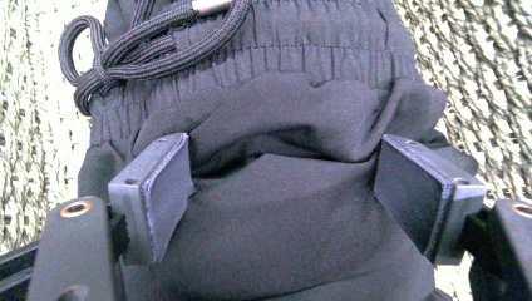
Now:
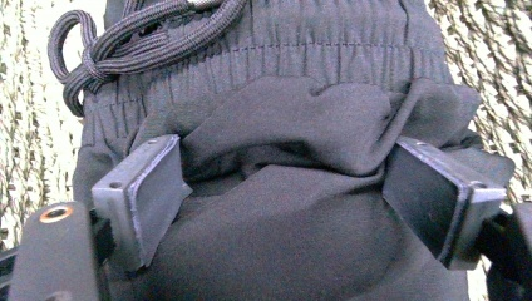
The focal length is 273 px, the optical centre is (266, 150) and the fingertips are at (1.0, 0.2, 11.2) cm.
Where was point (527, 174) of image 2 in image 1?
[489, 171]
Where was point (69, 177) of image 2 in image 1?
[69, 171]
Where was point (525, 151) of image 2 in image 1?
[485, 149]
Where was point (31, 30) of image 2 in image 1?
[35, 34]
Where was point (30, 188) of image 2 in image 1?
[32, 180]
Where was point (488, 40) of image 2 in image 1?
[453, 49]
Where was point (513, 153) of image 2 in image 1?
[477, 152]
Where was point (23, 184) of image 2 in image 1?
[25, 176]
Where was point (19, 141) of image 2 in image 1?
[22, 135]
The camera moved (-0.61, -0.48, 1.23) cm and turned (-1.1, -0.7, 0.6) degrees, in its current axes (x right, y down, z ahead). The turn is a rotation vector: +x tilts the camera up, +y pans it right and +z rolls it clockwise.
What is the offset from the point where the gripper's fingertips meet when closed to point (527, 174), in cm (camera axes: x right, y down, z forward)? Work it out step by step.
Match in image 1: (489, 171)
Lens distortion: small
Corrected for the turn = (489, 171) rotated by (1.1, 0.7, -0.6) degrees = (495, 164)
Shift in x = 495 - 527 = -32 px
Pixels from centre = 495 - 266 = 229 px
Depth = (focal length * move right - pixels from centre * move ahead) / shift = (273 * (-0.61) - 229 * 1.23) / (-32) = (-166.53 - 281.67) / (-32) = -448.2 / (-32) = 14.0 cm
Right of the camera = (x - centre x) * depth / focal length = (527 - 266) * 14.0 / 273 = 13.4 cm
Down from the camera = (y - centre y) * depth / focal length = (174 - 150) * 14.0 / 273 = 1.2 cm
Offset = (right, down, depth) - fingertips = (13.4, 1.2, 14.0) - (1.0, 0.2, 11.2) = (12.4, 1.0, 2.8) cm
Would closing now pinch that exact spot? no
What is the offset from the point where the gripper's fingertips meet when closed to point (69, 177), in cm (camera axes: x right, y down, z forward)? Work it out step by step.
Match in image 1: (69, 171)
Lens distortion: small
Corrected for the turn = (69, 171) rotated by (1.1, 0.7, -0.6) degrees = (74, 168)
Shift in y = 168 - 177 = -9 px, too small to triangulate
Estimated depth: about 15.5 cm
Right of the camera = (x - centre x) * depth / focal length = (69 - 266) * 15.5 / 273 = -11.2 cm
Down from the camera = (y - centre y) * depth / focal length = (177 - 150) * 15.5 / 273 = 1.5 cm
Offset = (right, down, depth) - fingertips = (-11.2, 1.5, 15.5) - (1.0, 0.2, 11.2) = (-12.2, 1.3, 4.3) cm
Would closing now pinch that exact spot? no
